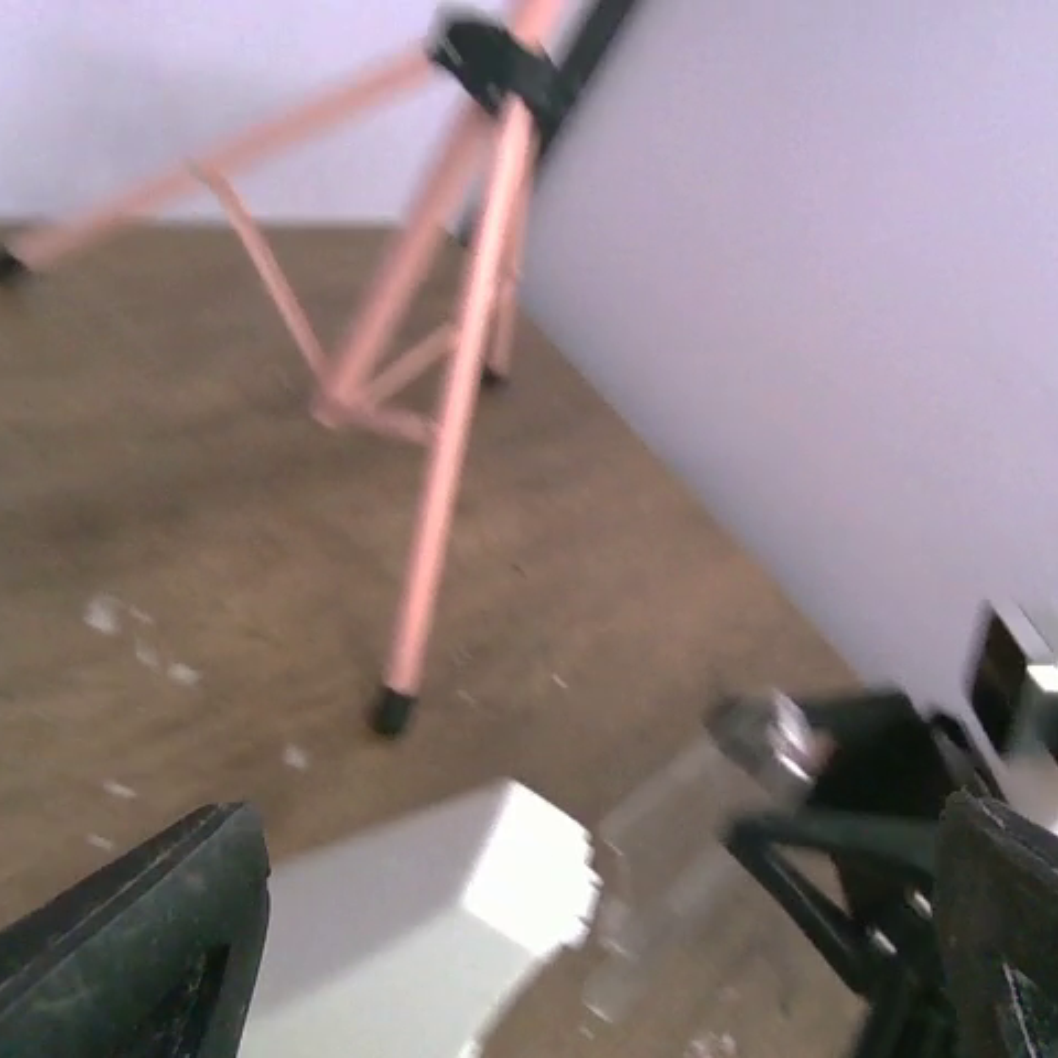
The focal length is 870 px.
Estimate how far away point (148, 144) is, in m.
0.568
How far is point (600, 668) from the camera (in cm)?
56.8
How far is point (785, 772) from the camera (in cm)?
33.5
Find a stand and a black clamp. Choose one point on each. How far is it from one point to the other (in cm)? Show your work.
Stand: at (514, 87), depth ~ 38.2 cm
Black clamp: at (481, 54), depth ~ 38.0 cm
Difference across the image ~ 2.0 cm
Depth difference = 38.2 - 38.0 = 0.2 cm
Total distance = sqrt(difference across the image**2 + depth difference**2) = sqrt(2.0**2 + 0.2**2) = 2.0 cm
